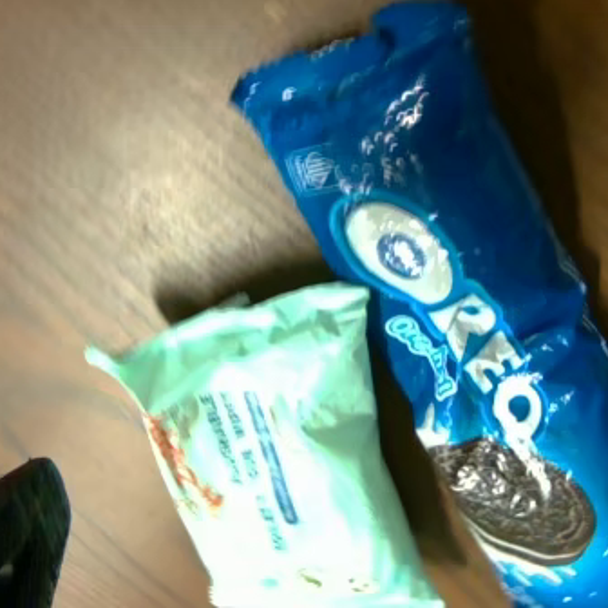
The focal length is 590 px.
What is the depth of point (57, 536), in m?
0.092
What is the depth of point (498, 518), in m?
0.153
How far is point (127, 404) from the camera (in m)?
0.203
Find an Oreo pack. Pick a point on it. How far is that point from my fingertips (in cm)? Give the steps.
Where the fingertips would meet: pixel (344, 495), depth ≈ 9.5 cm
Oreo pack: pixel (370, 113), depth ≈ 12.1 cm
Forward = object depth - fingertip depth = 12.1 - 9.5 = 2.6 cm
Right of the fingertips ≈ 0.5 cm
Down from the fingertips ≈ -6.9 cm
Total distance = sqrt(forward^2 + right^2 + down^2) = sqrt(2.6^2 + 0.5^2 + (-6.9)^2) = 7.4 cm
